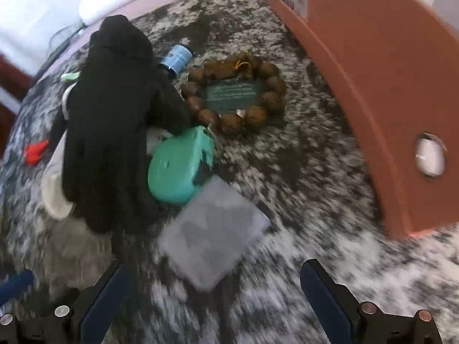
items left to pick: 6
1. So how far away from us is the teal case at column 179, row 166 in this picture? Tell me briefly.
Depth: 8.5 in.
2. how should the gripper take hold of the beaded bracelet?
Pinch the beads gently, lift slowly
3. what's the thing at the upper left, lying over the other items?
It's a black glove.
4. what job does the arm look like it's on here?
Probably picking up small items from a cluttered surface
5. How wide must the gripper open to fit around the teal case at column 179, row 166? Tell me briefly.
About 3.0 in, judging by the image.
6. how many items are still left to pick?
6 items
